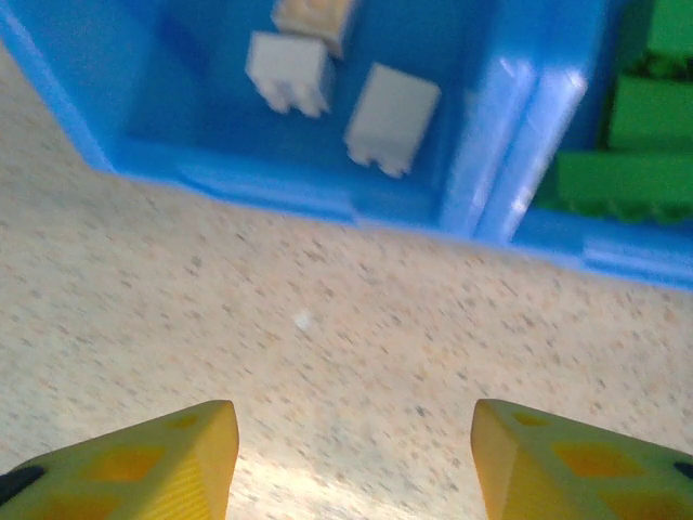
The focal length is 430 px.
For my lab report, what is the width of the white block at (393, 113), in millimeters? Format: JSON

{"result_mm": 34}

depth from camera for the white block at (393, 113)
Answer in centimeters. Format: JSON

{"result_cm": 19.1}

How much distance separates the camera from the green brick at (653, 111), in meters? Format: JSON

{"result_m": 0.175}

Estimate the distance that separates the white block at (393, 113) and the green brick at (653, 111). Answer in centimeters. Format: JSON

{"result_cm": 10.8}

